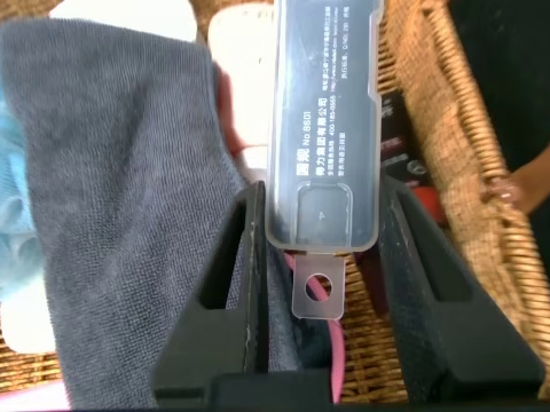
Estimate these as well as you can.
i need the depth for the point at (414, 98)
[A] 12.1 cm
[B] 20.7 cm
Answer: [B] 20.7 cm
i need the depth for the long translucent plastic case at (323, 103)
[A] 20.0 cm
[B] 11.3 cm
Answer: [B] 11.3 cm
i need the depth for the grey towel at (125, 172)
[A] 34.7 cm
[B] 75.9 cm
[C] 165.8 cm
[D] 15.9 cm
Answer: [D] 15.9 cm
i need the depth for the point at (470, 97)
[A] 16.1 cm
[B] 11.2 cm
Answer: [A] 16.1 cm
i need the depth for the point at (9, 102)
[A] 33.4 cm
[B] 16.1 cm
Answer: [B] 16.1 cm
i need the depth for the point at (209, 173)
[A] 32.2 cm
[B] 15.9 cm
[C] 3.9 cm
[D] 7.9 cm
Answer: [B] 15.9 cm
